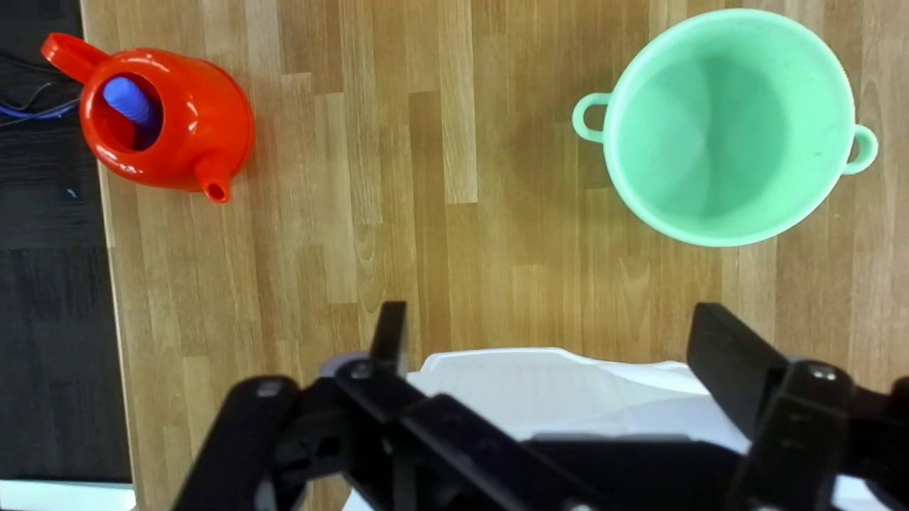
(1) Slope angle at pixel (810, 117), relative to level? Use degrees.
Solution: 71°.
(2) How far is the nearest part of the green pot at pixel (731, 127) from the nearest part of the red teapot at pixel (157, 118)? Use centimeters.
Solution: 24.5 cm.
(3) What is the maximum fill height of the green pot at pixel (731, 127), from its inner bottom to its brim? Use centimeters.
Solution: 5.6 cm.
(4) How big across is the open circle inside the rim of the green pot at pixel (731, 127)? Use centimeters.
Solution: 14.8 cm.
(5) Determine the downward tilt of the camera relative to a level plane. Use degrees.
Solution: 80°.
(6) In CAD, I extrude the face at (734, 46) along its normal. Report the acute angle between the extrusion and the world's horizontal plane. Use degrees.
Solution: 14°.
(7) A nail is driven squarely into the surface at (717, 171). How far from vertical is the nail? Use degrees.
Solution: 2°.
